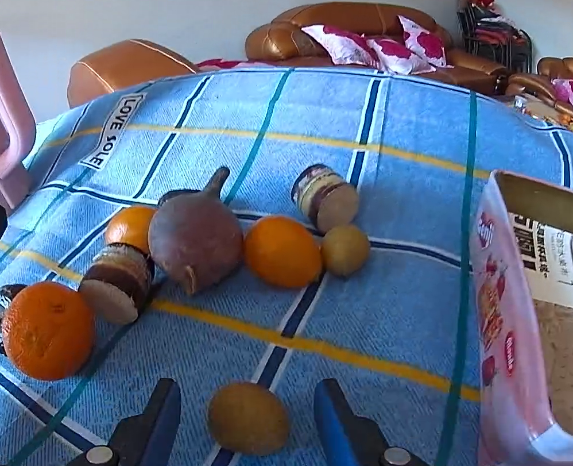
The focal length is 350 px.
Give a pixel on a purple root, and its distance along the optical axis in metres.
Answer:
[195, 239], 0.152 metres

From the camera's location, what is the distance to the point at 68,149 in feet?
1.070

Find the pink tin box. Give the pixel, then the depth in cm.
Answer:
[505, 337], 11.1 cm

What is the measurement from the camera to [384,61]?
2035 millimetres

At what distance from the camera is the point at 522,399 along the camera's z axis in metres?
0.082

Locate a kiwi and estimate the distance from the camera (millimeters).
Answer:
(347, 250), 168 millimeters

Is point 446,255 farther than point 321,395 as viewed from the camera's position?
Yes

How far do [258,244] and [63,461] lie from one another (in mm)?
131

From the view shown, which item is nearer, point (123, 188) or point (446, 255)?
point (446, 255)

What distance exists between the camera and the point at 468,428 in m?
0.111

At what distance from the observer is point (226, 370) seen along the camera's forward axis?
137 mm

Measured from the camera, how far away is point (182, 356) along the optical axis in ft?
0.466

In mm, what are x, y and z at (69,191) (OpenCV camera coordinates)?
(-188, -44, 268)

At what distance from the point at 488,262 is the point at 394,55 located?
2345 mm

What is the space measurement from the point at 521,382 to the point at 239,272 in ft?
0.467

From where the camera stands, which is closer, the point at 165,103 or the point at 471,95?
the point at 471,95

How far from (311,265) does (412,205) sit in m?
0.094

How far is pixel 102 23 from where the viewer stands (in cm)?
162.4

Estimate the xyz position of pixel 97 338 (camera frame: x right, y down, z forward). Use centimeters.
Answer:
(-9.4, 5.1, 15.3)

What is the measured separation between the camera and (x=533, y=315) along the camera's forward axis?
95 millimetres
